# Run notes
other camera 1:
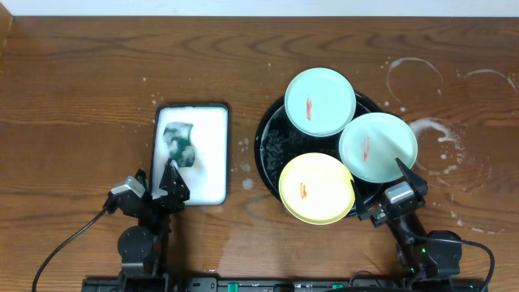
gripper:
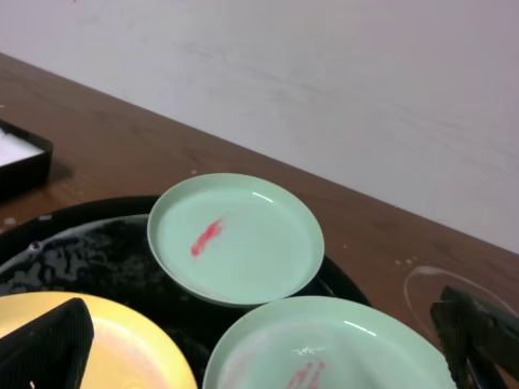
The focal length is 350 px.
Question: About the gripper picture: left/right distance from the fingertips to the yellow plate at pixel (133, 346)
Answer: left by 3.5 inches

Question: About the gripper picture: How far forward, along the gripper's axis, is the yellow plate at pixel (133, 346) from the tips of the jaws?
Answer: ~4.4 inches

